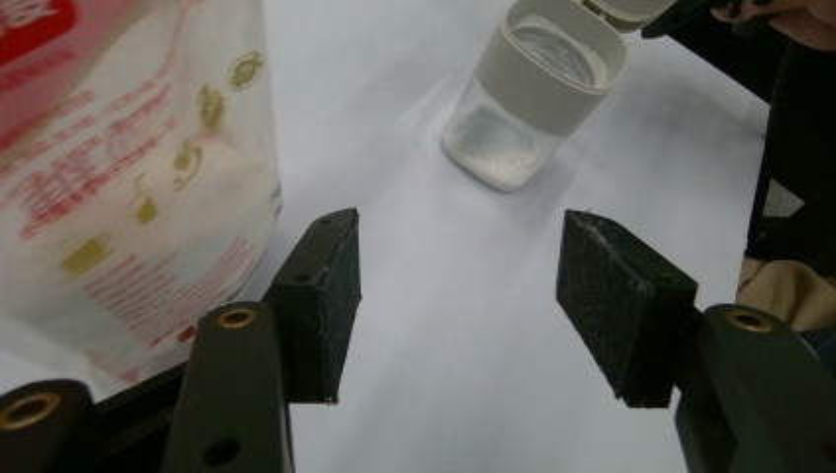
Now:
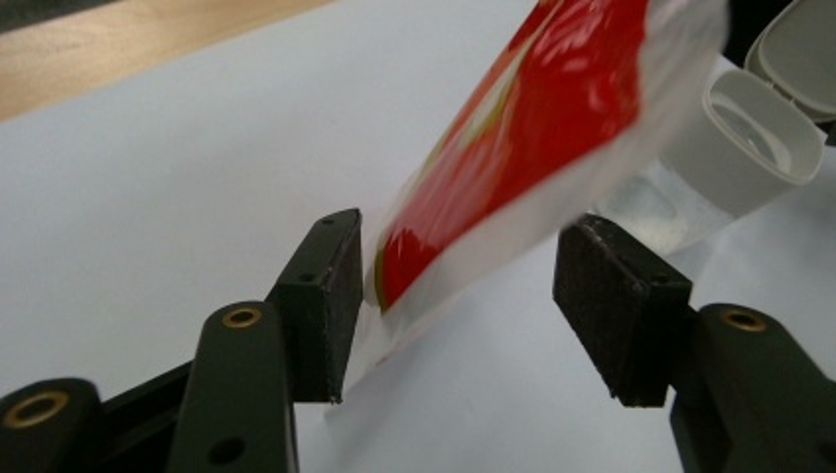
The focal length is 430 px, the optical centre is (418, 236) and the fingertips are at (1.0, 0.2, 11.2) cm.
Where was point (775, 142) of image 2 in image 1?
[592, 55]
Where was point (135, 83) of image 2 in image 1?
out of view
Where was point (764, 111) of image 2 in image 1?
[577, 27]
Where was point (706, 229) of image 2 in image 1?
[547, 150]
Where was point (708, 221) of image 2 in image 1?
[545, 145]
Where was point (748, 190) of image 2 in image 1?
[567, 111]
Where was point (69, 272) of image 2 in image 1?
out of view
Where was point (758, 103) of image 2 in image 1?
[571, 20]
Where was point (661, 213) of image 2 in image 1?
[520, 146]
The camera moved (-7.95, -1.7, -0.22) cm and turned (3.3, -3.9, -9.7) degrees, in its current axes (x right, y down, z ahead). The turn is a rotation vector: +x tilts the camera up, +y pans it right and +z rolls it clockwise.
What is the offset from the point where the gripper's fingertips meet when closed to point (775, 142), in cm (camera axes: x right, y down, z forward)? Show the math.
Match in image 1: (592, 55)
Lens distortion: small
Corrected for the turn = (592, 55) rotated by (-3.3, 3.9, 9.7) degrees = (650, 112)
Shift in x = 650 - 775 = -125 px
Pixels from centre = 650 - 418 = 232 px
Depth = (focal length * move right - pixels from centre * move ahead) / shift = (430 * (-7.95) - 232 * (-0.22)) / (-125) = (-3418.5 - (-51.04)) / (-125) = -3367.46 / (-125) = 26.9 cm
Right of the camera ≈ 22.7 cm
Down from the camera ≈ -6.0 cm
Offset = (right, down, depth) - fingertips = (22.7, -6.0, 26.9) - (1.0, 0.2, 11.2) = (21.7, -6.2, 15.7) cm
Is that point where the fingertips would close? no
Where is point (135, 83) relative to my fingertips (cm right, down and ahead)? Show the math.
Match in image 1: out of view, so can't triangulate
Depth by eye ≈ 25.2 cm
Right of the camera ≈ -16.8 cm
Down from the camera ≈ -9.1 cm
Offset = (right, down, depth) - fingertips = (-16.8, -9.1, 25.2) - (1.0, 0.2, 11.2) = (-17.8, -9.3, 14.0) cm
Is that point where the fingertips would close? no
